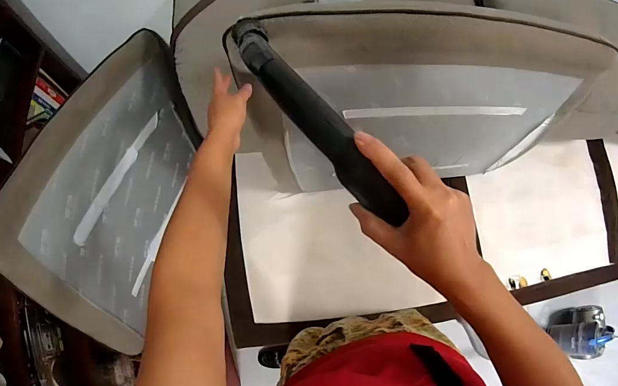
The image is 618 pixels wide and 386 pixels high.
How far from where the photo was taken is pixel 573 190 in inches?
48.01

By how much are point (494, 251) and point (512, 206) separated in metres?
0.21

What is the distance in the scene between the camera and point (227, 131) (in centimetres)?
49.5

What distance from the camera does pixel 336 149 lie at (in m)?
0.31

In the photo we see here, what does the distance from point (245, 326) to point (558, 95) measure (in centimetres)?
110.3

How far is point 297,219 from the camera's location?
1208mm

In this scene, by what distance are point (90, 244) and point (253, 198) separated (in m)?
0.56

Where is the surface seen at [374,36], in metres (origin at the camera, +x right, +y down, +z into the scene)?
(0.096, -0.252, 0.535)

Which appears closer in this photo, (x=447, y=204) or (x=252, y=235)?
(x=447, y=204)

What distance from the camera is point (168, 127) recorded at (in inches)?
43.98

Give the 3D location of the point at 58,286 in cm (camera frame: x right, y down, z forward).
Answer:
(-64.4, 20.4, 73.7)

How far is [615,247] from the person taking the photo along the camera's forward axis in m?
1.13

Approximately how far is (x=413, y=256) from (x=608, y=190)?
150.6 cm

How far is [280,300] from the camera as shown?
3.685ft

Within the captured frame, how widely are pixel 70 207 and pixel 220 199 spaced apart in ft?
1.98

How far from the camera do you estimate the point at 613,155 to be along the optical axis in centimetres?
122.6

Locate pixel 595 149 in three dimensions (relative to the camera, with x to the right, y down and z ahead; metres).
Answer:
(1.263, -0.240, 1.254)

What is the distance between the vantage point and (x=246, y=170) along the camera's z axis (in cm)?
129.1

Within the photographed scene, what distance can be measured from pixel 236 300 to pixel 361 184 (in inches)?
36.91
